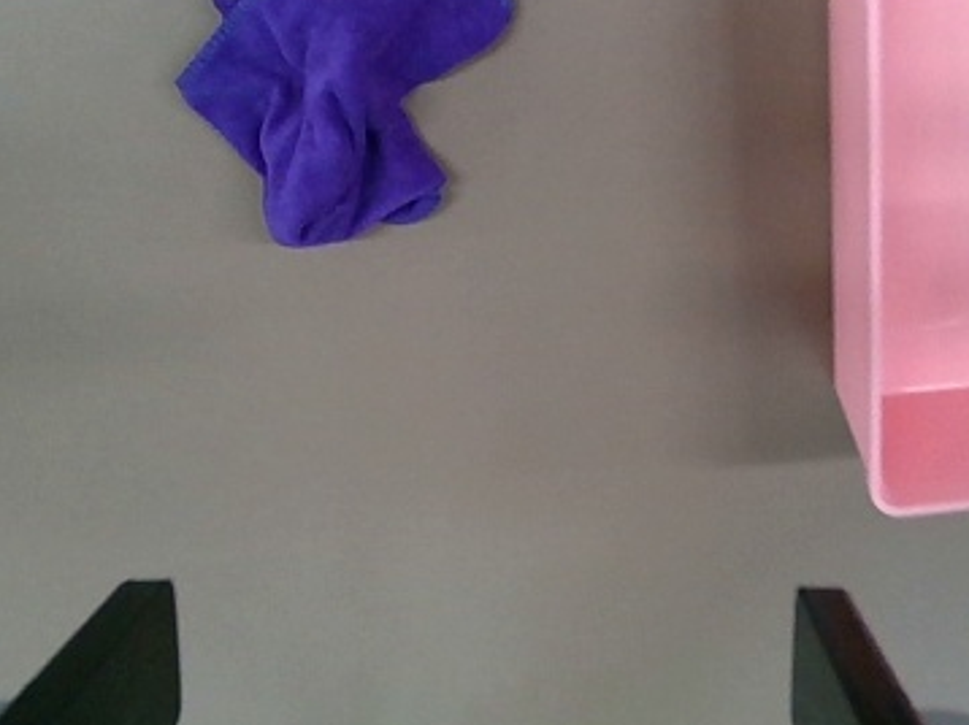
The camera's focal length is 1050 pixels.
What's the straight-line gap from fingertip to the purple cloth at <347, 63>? approx. 13.8in
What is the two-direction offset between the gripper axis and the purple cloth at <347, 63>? left by 3.4in, up by 3.9in
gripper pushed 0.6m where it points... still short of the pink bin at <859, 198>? no
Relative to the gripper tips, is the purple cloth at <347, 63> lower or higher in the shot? higher
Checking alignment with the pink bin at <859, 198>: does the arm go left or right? right
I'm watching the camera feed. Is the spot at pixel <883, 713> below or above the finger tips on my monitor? below
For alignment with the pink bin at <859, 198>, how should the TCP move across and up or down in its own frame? right by 5.7in, up by 1.5in
